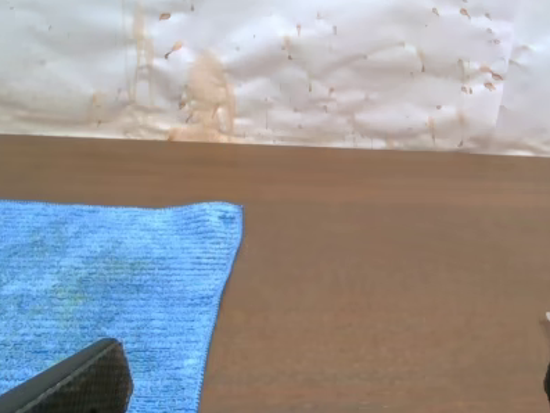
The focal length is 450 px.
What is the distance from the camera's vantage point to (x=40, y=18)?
0.58m

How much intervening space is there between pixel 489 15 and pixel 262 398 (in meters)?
0.51

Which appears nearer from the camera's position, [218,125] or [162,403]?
[162,403]

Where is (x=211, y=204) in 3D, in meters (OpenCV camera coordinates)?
(-0.062, -0.002, 0.462)

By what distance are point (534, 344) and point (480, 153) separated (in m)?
0.36

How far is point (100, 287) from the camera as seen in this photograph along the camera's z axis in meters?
0.37

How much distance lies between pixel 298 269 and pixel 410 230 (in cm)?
13.0

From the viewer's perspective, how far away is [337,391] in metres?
0.29

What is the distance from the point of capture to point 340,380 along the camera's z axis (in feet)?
0.97

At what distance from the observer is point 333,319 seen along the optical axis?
0.34 m

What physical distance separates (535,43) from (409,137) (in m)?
0.20

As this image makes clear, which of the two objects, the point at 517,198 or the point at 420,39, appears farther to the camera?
the point at 420,39

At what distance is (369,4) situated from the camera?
53.8cm

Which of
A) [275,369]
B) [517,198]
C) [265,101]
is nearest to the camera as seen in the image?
[275,369]

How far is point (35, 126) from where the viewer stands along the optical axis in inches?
25.67

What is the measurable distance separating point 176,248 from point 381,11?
37.5 cm

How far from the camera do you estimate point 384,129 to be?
609 mm

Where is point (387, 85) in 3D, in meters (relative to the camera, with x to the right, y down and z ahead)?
(0.149, -0.161, 0.580)

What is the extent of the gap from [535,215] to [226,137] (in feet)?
1.33

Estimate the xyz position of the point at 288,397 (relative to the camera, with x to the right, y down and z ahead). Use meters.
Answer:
(0.009, 0.120, 0.286)

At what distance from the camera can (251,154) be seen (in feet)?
1.96

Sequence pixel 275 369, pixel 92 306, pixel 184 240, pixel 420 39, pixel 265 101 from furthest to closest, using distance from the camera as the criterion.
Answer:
pixel 265 101 → pixel 420 39 → pixel 184 240 → pixel 92 306 → pixel 275 369

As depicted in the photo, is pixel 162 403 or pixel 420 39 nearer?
pixel 162 403
